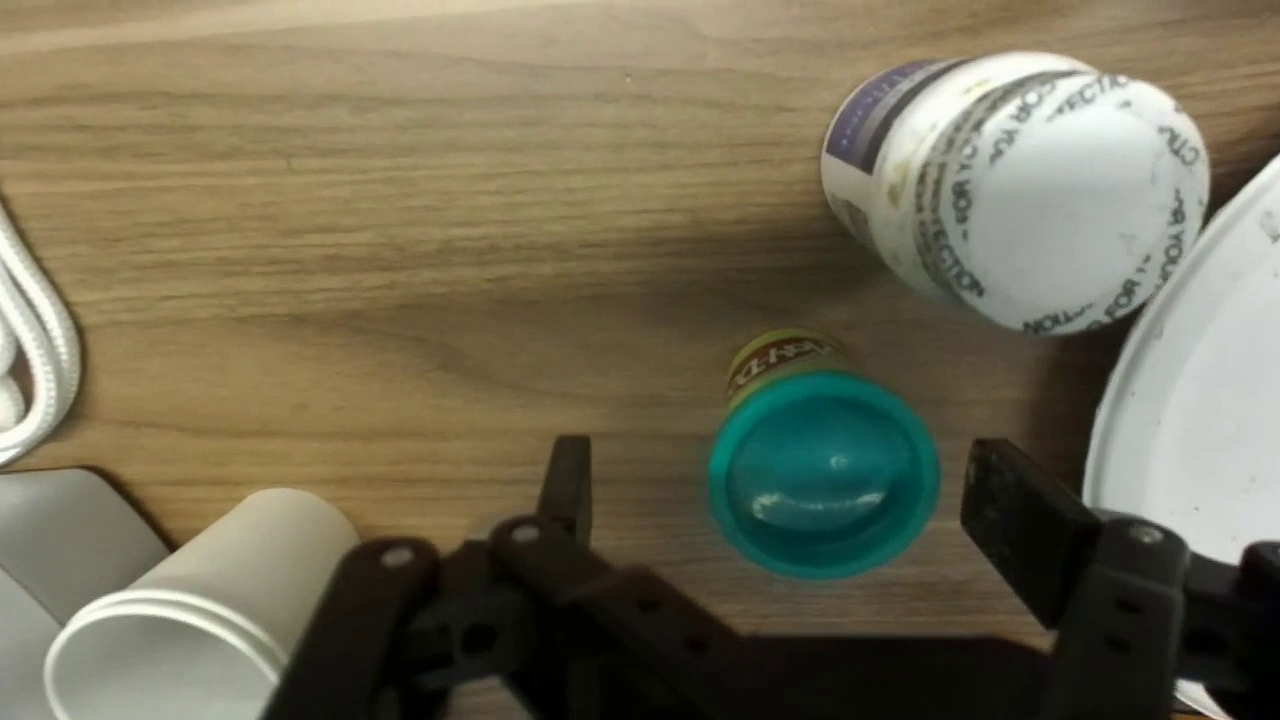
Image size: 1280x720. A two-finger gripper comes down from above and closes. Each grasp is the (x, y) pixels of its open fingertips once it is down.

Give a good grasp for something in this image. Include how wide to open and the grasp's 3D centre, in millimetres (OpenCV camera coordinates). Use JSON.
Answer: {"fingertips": [[668, 466], [945, 379]], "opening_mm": 73, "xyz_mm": [40, 15, 187]}

